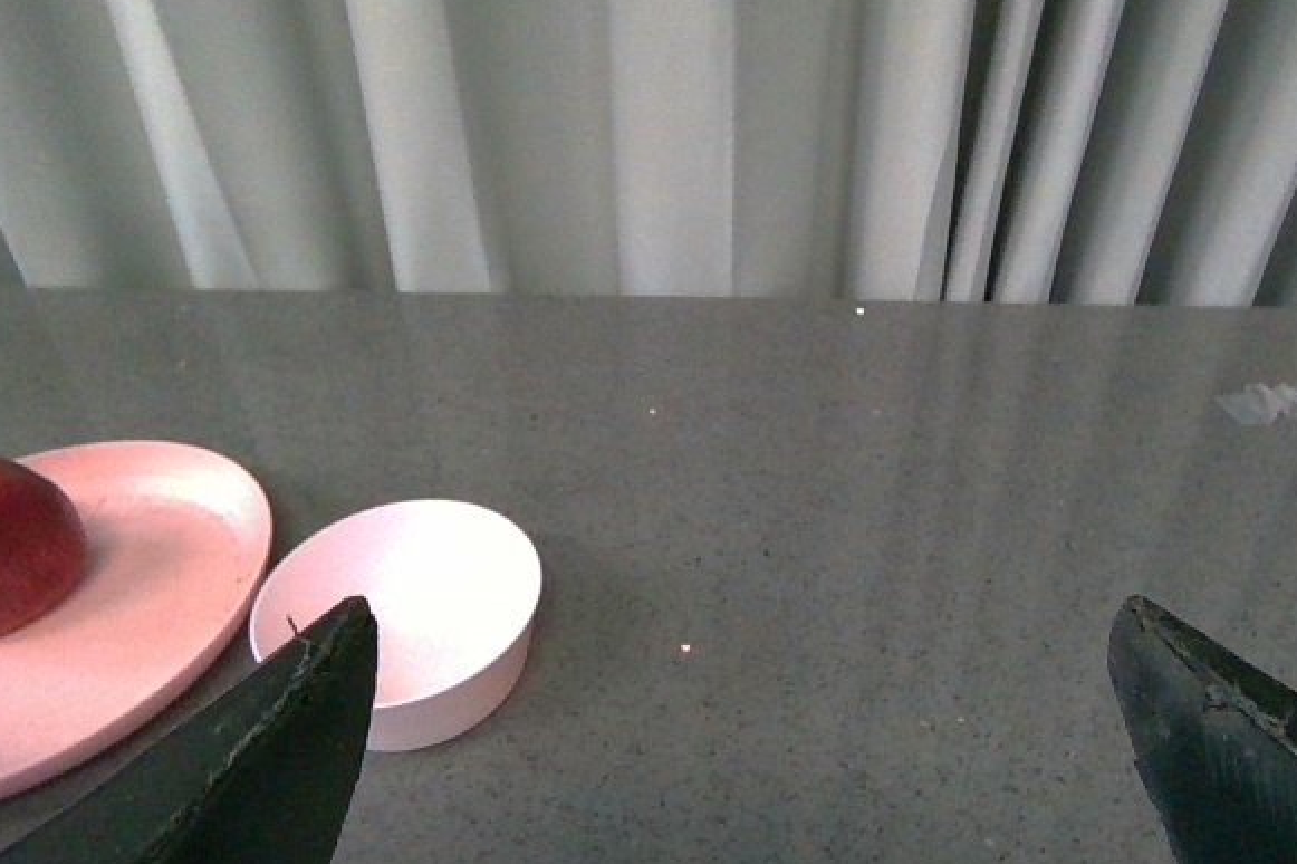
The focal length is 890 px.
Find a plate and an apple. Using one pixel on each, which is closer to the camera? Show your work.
Plate: at (175, 514), depth ≈ 49.0 cm
Apple: at (23, 548), depth ≈ 40.4 cm
Compare the depths: 40.4 < 49.0
Closer to the camera: apple
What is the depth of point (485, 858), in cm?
32.6
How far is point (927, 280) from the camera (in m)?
0.696
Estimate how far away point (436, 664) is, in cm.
39.9
